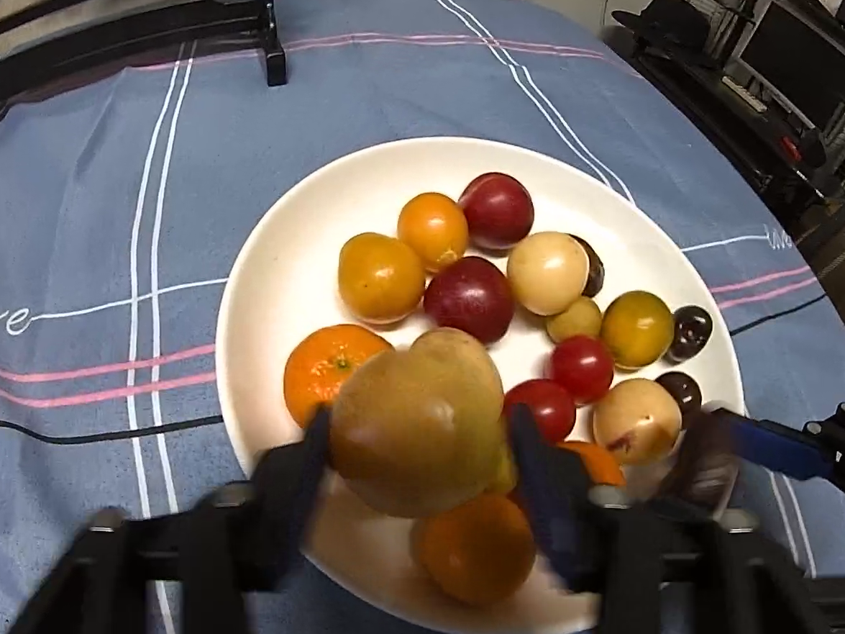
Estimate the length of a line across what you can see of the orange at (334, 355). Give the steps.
Actual size ≈ 3.8 cm
Endpoints: (285, 400), (364, 329)
Apparent size = √((364 − 285)² + (400 − 329)²) = 106 px
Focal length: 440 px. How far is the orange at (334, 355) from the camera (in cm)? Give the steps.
Distance from the camera = focal length × actual size / apparent size = 440 × 3.8 / 106 = 15.8 cm
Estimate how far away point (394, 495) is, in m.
0.099
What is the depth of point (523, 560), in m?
0.123
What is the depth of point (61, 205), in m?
0.211
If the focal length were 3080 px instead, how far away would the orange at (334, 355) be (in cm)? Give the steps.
Distance from the camera = focal length × actual size / apparent size = 3080 × 3.8 / 106 = 110.4 cm
